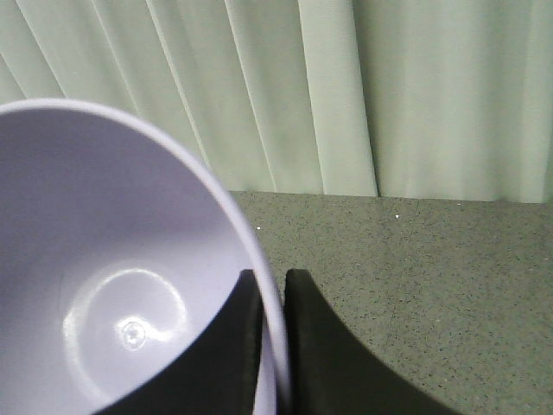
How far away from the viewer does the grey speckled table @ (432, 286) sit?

I'd estimate 0.530 metres.

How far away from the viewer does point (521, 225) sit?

I'd estimate 0.584 metres.

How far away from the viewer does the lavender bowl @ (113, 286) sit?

I'd estimate 0.166 metres.

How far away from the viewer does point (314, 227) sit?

I'd estimate 0.679 metres.

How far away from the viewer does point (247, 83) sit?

I'd estimate 0.676 metres.

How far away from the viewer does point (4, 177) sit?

I'd estimate 0.136 metres.

